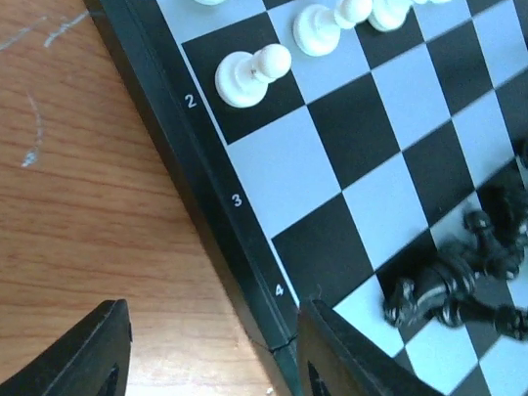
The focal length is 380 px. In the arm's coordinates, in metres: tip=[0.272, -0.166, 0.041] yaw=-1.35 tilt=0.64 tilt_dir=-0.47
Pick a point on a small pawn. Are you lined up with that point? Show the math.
Small pawn: at (244, 74)
Spot straight below the gripper: (175, 298)
Gap right in the image ~ 0.017 m
Gap up in the image ~ 0.070 m
Image right, in the arm's axes = (cos(yaw), sin(yaw)) = (cos(-1.35), sin(-1.35)) = (0.219, -0.976)
Image up, in the arm's axes = (-sin(yaw), cos(yaw)) = (0.976, 0.219)
Move = gap right * image right + gap up * image up = 0.017 * (0.219, -0.976) + 0.070 * (0.976, 0.219) = (0.072, -0.001) m
New position = tip + move = (0.272, -0.166) + (0.072, -0.001) = (0.344, -0.167) m
Distance to move = sqrt(0.072**2 + (-0.001)**2) = 0.072 m
Lined up (within 0.02 m)? 0.072 >= 0.02, so no
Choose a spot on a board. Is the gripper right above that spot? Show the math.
Board: at (323, 192)
Spot straight below the gripper: (175, 298)
Gap right in the image ~ 0.050 m
Gap up in the image ~ 0.034 m
Image right, in the arm's axes = (cos(yaw), sin(yaw)) = (cos(-1.35), sin(-1.35)) = (0.219, -0.976)
Image up, in the arm's axes = (-sin(yaw), cos(yaw)) = (0.976, 0.219)
Move = gap right * image right + gap up * image up = 0.050 * (0.219, -0.976) + 0.034 * (0.976, 0.219) = (0.044, -0.041) m
New position = tip + move = (0.272, -0.166) + (0.044, -0.041) = (0.316, -0.207) m
Distance to move = sqrt(0.044**2 + (-0.041)**2) = 0.060 m
Lined up (within 0.02 m)? 0.060 >= 0.02, so no
